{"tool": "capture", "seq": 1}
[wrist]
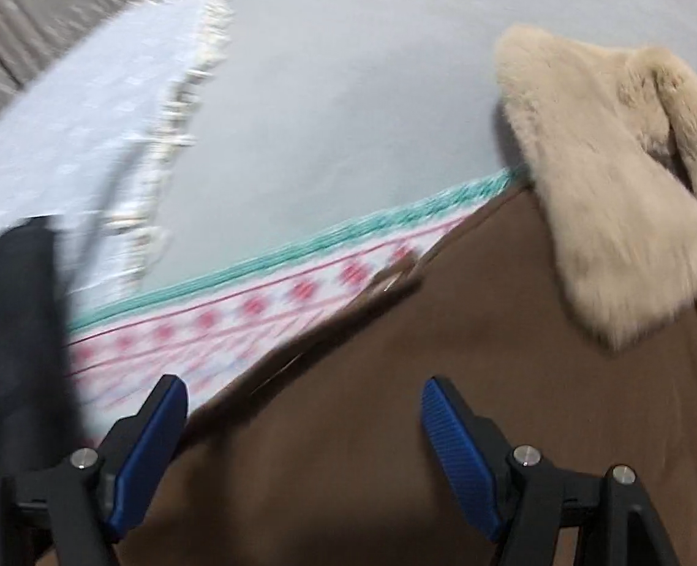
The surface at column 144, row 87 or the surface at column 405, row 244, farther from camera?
The surface at column 144, row 87, I'd say.
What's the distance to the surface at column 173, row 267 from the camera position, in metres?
Its depth is about 0.22 m.
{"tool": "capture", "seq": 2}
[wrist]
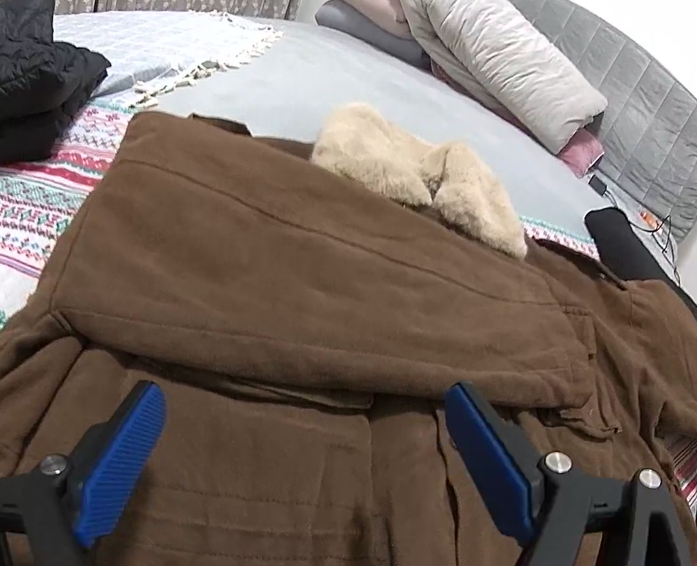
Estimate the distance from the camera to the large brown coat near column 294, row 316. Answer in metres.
It's 0.20 m away.
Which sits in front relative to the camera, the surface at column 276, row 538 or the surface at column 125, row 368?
The surface at column 276, row 538 is in front.
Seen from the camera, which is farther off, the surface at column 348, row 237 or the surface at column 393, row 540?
I'd go with the surface at column 348, row 237.
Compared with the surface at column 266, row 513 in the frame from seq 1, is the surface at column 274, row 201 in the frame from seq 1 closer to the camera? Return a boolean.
false
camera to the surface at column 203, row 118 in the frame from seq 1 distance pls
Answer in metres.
0.29 m or so.
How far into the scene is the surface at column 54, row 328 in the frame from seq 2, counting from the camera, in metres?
Maybe 0.13 m.
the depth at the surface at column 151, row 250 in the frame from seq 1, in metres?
It's about 0.22 m away.
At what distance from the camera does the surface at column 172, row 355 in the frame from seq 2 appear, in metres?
That's 0.15 m.
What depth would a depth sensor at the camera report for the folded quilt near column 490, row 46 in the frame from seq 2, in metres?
The depth is 1.04 m.
